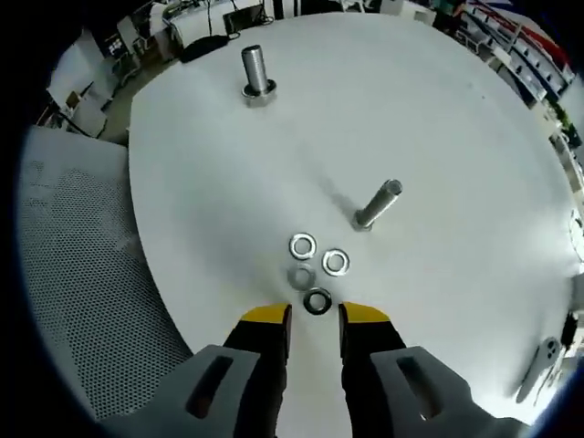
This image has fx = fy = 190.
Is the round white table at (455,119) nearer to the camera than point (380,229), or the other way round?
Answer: Point (380,229).
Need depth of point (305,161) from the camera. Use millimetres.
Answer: 154 millimetres.
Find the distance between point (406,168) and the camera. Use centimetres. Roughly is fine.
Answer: 15 centimetres.
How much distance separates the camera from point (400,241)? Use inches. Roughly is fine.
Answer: 5 inches.
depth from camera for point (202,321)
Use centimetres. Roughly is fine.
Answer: 12 centimetres.
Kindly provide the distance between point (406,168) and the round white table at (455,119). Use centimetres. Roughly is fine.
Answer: 15 centimetres.
